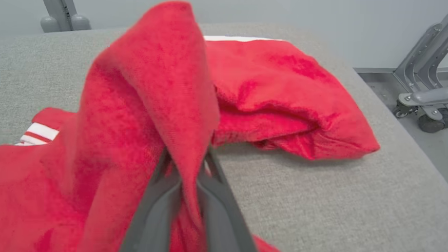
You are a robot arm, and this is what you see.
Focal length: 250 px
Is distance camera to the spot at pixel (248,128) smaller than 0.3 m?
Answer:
yes
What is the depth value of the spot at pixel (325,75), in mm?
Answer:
Looks like 257 mm.
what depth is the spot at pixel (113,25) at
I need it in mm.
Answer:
The spot at pixel (113,25) sits about 589 mm away.
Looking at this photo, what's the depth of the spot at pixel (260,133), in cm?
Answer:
It's roughly 18.8 cm from the lens.
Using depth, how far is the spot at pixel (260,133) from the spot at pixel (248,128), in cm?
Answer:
They're about 1.0 cm apart.
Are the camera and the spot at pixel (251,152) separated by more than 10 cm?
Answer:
yes
